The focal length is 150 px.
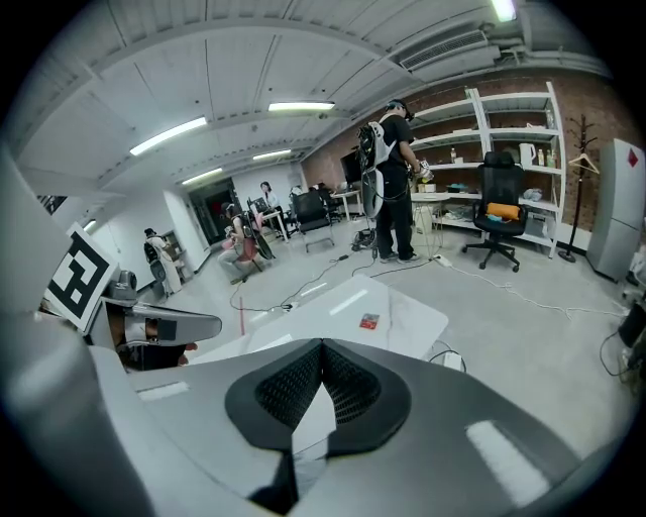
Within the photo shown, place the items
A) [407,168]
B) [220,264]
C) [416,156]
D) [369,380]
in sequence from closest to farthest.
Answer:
[369,380] → [407,168] → [220,264] → [416,156]

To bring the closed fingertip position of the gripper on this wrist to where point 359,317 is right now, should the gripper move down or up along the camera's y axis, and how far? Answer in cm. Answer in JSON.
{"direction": "down", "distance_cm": 15.6}

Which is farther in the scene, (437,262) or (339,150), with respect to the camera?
(339,150)

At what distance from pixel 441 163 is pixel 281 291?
3280 millimetres

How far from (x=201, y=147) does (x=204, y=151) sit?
0.295 meters

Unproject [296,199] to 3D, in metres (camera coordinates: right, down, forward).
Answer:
(-0.496, -1.165, 2.629)

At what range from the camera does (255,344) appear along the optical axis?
1.796 ft

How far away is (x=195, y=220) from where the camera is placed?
4506 mm

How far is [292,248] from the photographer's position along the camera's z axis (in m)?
2.994

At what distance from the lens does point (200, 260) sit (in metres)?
3.881

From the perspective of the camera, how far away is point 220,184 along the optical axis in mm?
4542

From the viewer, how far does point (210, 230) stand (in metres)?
4.913

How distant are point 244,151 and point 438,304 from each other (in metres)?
5.652

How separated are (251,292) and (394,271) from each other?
1.706 meters

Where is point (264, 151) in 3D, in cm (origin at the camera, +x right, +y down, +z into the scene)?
(-183.7, -350.2, 399.4)

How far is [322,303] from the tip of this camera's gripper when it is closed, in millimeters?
600

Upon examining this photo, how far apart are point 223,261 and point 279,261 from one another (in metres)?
0.897

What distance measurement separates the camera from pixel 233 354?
1.684 ft

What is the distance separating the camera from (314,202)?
2.631m

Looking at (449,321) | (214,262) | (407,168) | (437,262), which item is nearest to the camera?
(449,321)

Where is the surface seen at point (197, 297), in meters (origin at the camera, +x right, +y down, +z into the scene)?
(-2.106, 0.563, 2.094)

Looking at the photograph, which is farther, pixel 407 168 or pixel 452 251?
pixel 452 251

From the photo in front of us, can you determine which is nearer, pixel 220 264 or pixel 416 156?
pixel 220 264

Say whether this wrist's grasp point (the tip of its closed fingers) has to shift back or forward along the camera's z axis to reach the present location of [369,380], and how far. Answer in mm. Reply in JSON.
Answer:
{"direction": "back", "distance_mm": 37}

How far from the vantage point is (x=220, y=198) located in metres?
4.713

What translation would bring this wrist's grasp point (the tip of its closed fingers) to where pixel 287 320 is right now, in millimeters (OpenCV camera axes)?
(-153, 198, 534)

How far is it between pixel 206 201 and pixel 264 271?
182.40 inches
